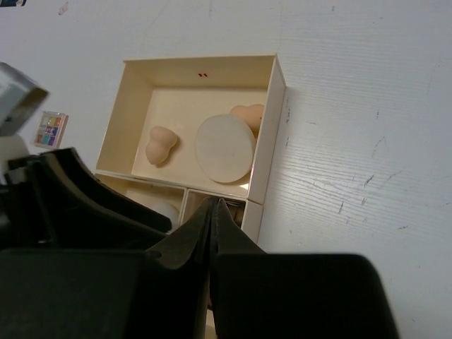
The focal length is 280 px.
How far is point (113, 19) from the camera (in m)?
0.53
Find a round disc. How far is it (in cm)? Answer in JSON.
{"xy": [224, 145], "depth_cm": 34.7}
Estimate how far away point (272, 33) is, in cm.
39.6
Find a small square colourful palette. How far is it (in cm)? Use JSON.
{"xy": [52, 123], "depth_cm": 53.1}
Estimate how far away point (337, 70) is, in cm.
35.1
